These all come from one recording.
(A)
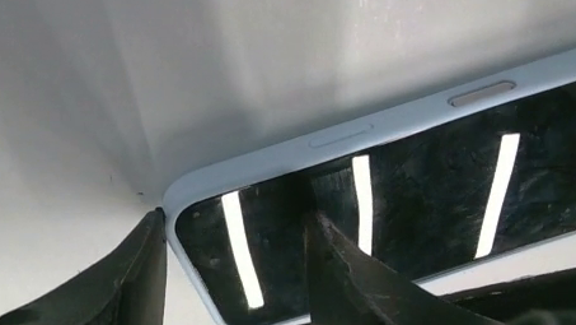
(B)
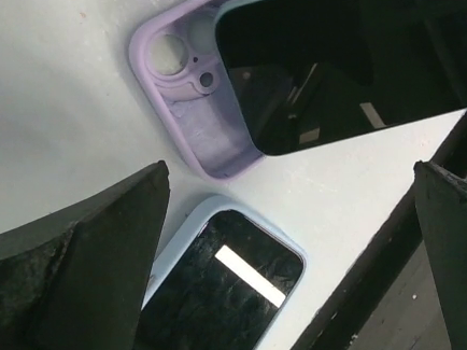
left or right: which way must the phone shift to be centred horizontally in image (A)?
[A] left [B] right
[A]
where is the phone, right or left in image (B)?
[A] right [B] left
[A]
